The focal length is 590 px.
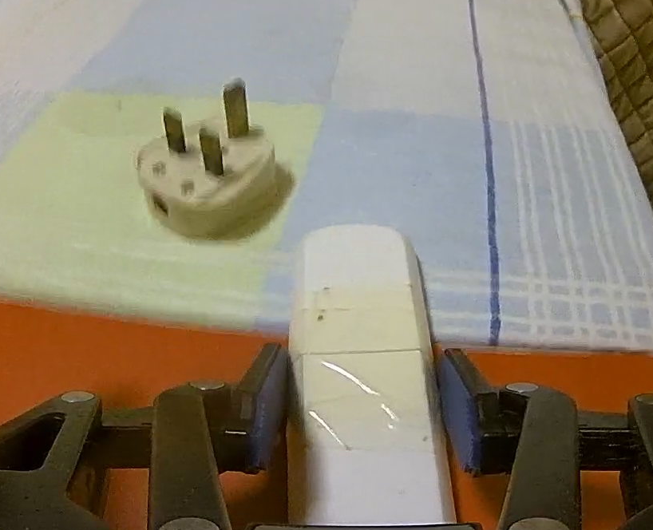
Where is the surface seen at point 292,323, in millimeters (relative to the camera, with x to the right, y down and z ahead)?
(-9, 15, 155)

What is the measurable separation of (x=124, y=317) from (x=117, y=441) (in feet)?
0.361

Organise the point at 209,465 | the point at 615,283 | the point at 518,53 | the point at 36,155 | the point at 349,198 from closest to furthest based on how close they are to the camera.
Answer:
the point at 209,465, the point at 615,283, the point at 349,198, the point at 36,155, the point at 518,53

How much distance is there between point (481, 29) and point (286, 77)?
12.9 cm

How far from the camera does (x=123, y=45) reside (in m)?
0.330

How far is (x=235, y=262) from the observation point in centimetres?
21.0

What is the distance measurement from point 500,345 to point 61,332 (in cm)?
14.5

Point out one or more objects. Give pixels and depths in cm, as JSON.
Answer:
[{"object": "white remote", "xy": [366, 369], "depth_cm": 14.2}]

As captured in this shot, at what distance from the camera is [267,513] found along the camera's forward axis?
13.2 cm

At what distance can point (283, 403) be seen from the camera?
0.137m

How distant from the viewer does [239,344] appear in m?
0.186

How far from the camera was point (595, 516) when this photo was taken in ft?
0.415

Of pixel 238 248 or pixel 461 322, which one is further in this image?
pixel 238 248

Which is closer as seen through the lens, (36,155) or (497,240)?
(497,240)

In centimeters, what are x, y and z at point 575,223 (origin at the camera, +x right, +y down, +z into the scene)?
(9.7, -1.5, 21.9)

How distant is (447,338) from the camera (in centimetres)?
18.5

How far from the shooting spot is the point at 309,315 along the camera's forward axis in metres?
0.154

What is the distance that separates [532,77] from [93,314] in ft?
0.802
